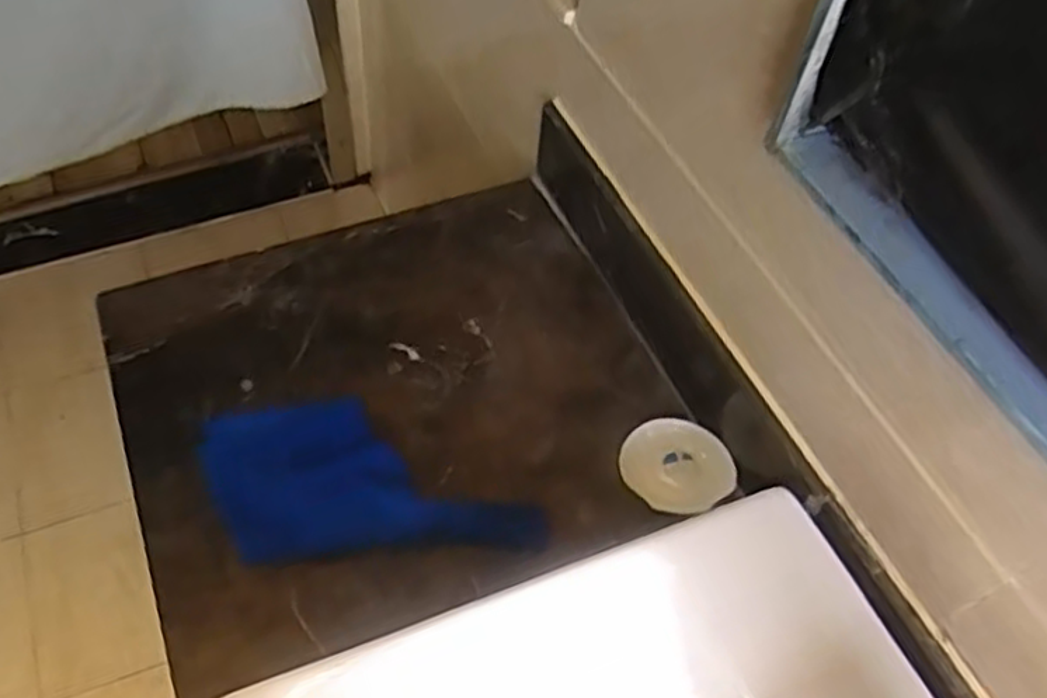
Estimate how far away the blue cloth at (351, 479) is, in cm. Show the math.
Edge pixels: (223, 524), (539, 509)
True span ≈ 27.5 cm
Span in the image = sqrt((539 - 223)^2 + (524 - 509)^2) = 316 px
Focal length ≈ 890 px
Distance = focal length * true span / span in the image = 890 * 27.5 / 316 = 77.5 cm
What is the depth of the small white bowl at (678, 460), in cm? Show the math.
Edge pixels: (618, 468), (737, 468)
True span ≈ 10.5 cm
Span in the image = 737 - 618 = 119 px
Distance = focal length * true span / span in the image = 890 * 10.5 / 119 = 78.5 cm
